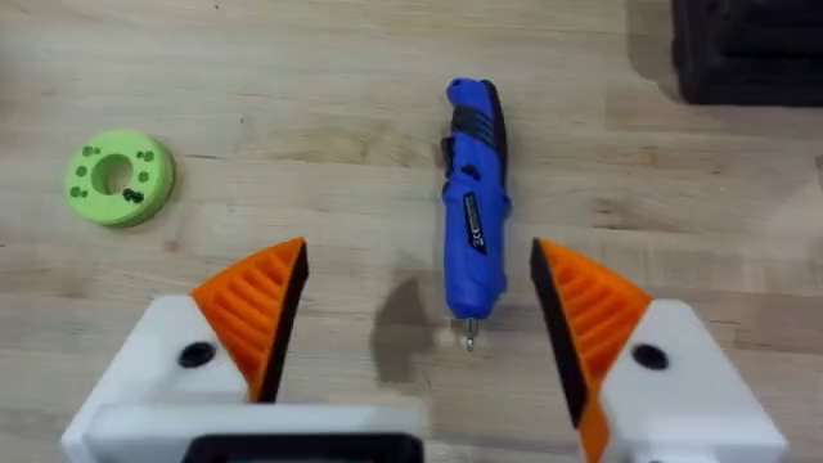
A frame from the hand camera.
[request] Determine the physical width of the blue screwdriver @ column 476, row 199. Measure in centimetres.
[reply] I'd estimate 4.8 cm.
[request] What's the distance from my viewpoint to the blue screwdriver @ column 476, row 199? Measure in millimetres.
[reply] 373 mm.
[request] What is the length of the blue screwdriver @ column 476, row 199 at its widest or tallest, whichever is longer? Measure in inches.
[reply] That's around 8.0 in.
